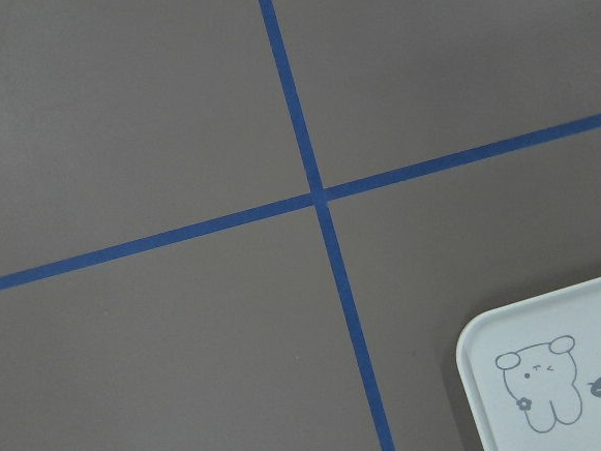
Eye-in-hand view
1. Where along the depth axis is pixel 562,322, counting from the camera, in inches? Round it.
14
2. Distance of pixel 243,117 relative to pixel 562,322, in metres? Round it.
0.28
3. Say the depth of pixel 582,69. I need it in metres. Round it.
0.36
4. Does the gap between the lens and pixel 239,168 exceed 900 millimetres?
No.
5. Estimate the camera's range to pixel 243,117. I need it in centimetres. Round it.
37
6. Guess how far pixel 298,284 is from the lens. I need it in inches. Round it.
14
